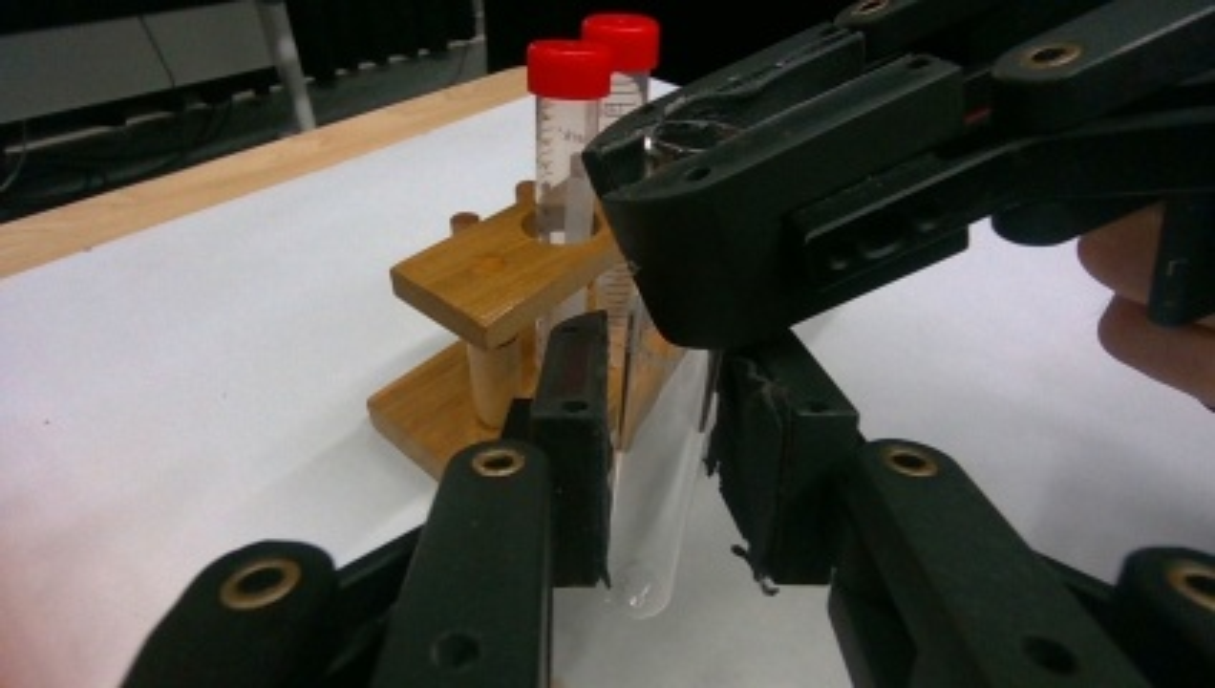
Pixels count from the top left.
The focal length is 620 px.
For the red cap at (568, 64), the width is 0.6 inches.
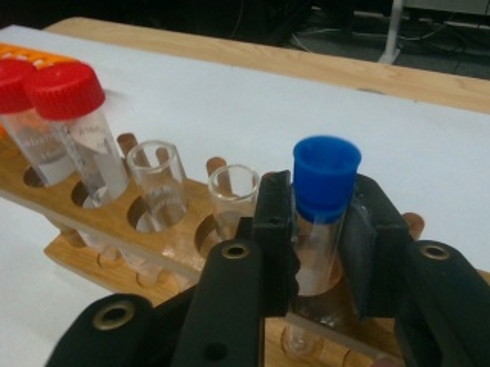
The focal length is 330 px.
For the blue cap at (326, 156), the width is 0.5 inches.
